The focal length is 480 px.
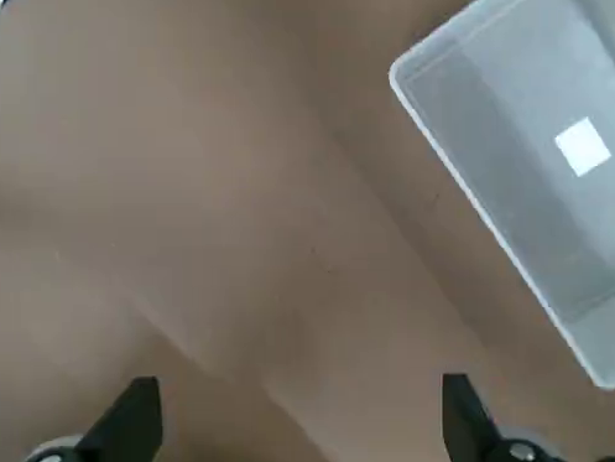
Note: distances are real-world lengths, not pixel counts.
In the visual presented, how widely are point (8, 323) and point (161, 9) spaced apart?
38.8cm

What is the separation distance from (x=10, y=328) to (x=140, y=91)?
313mm

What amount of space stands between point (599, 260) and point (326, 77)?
0.32m

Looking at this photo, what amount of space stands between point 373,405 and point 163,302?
0.25 m

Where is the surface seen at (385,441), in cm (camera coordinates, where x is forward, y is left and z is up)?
(53.4, -8.7, -23.2)

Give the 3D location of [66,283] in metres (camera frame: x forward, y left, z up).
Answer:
(0.539, 0.263, -0.056)

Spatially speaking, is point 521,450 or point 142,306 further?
point 142,306

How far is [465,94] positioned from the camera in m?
0.44

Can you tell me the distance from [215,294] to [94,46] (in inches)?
10.89

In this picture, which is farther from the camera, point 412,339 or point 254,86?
point 412,339

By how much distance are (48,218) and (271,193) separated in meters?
0.24

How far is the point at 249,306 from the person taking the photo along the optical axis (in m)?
0.52

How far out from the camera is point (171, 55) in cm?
46.4

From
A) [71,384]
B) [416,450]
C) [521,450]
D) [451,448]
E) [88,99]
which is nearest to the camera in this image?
[521,450]

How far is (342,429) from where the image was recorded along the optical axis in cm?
53.7

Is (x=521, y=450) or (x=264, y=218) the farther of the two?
(x=264, y=218)

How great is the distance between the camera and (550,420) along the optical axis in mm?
503

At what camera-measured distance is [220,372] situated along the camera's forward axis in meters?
0.54

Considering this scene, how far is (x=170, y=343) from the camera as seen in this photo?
0.54 metres

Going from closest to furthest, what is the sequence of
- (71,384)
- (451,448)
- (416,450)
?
(451,448) < (416,450) < (71,384)

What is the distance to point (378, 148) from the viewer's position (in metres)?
0.46

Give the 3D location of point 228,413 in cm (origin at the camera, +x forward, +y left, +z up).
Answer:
(55.1, 8.8, -20.4)

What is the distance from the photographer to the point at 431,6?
42.3 centimetres
